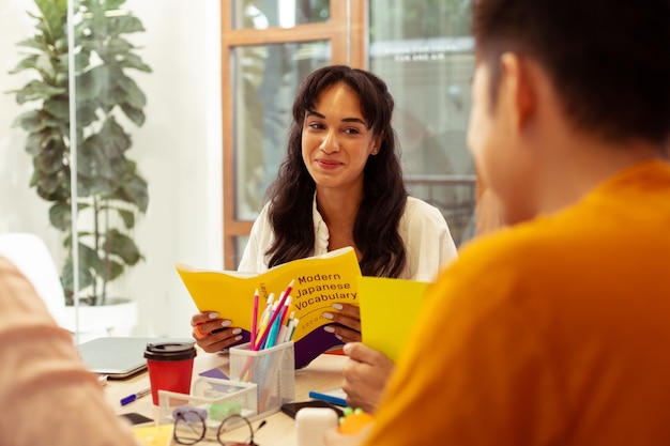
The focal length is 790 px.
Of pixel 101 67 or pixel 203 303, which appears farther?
pixel 101 67

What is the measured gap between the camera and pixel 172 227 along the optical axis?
4113mm

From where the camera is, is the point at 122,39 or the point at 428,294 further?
the point at 122,39

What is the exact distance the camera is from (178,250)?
4141 millimetres

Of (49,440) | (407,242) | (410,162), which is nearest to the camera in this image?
(49,440)

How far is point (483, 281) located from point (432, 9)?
3103mm

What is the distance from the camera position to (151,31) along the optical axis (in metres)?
3.97

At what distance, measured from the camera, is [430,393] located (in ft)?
1.91

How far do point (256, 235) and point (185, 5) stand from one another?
204 centimetres

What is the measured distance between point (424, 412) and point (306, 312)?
1.11m

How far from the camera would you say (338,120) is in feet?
7.68

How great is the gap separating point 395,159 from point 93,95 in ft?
6.39

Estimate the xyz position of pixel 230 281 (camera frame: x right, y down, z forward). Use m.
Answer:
(-0.22, 0.12, 1.66)

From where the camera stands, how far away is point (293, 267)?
5.38 feet

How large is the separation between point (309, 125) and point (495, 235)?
5.96 feet

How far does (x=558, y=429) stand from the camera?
57cm

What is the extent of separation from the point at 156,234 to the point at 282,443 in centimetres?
294

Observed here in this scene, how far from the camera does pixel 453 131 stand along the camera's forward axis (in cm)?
354

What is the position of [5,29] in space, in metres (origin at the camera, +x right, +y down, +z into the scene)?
(-1.49, -0.87, 3.57)

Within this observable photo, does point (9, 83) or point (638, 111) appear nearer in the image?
point (638, 111)

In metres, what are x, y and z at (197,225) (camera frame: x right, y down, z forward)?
(-0.72, 0.01, 4.12)

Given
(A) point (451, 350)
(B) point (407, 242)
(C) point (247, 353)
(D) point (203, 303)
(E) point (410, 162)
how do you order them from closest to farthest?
(A) point (451, 350) → (C) point (247, 353) → (D) point (203, 303) → (B) point (407, 242) → (E) point (410, 162)

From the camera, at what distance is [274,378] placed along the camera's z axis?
144 cm
